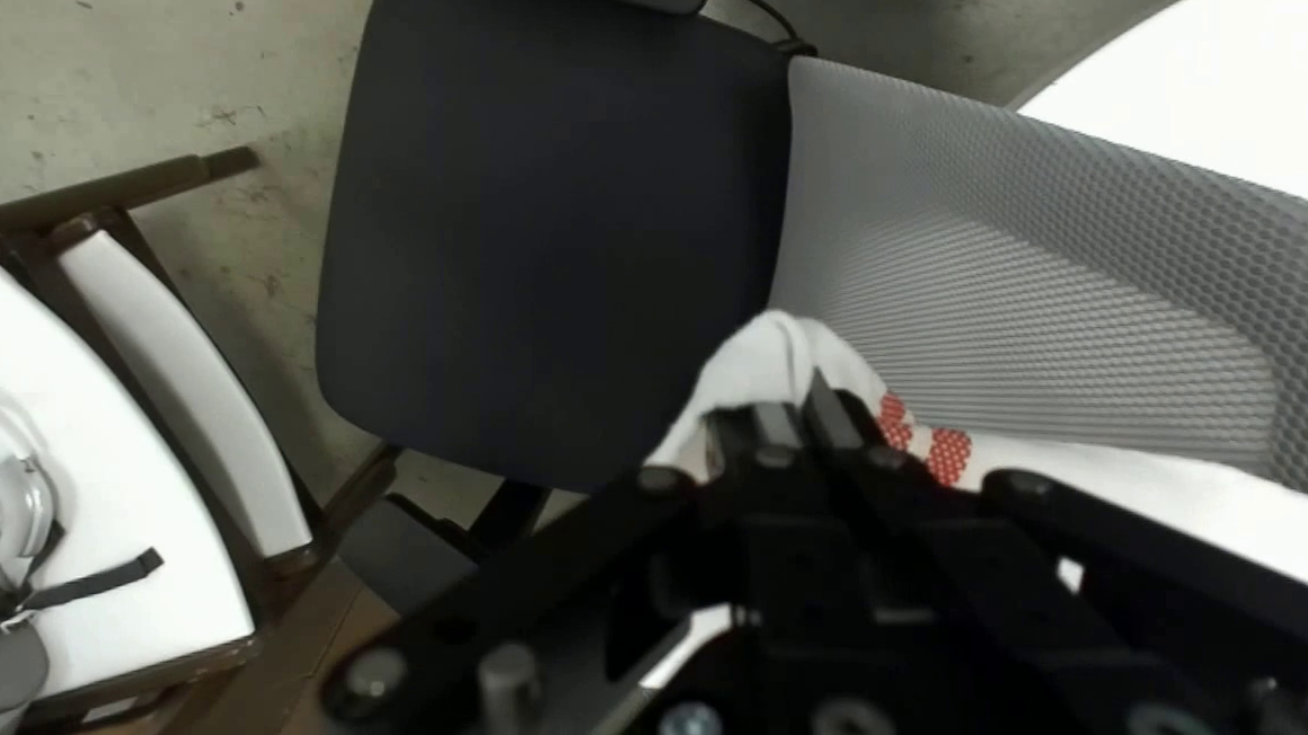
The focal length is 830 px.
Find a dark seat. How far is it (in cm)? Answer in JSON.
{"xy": [557, 206], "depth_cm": 81.8}
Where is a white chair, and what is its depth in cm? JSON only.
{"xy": [118, 556], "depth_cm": 82.4}
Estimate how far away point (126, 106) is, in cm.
138.0
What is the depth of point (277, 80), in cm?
135.7
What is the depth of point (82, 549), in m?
0.826
